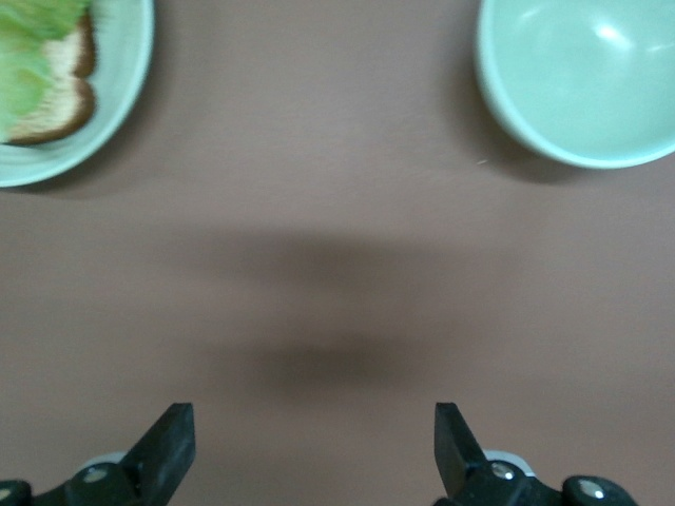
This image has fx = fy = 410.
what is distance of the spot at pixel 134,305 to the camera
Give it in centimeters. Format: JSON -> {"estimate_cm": 27.2}
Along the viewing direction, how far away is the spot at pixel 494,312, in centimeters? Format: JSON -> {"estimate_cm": 27.2}
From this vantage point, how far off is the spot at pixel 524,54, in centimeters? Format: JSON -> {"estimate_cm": 23.0}
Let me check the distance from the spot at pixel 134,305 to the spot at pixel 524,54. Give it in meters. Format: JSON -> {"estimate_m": 0.287}
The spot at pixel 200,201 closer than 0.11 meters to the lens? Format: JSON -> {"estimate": false}
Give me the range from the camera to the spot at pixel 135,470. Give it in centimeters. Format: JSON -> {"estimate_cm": 11.2}
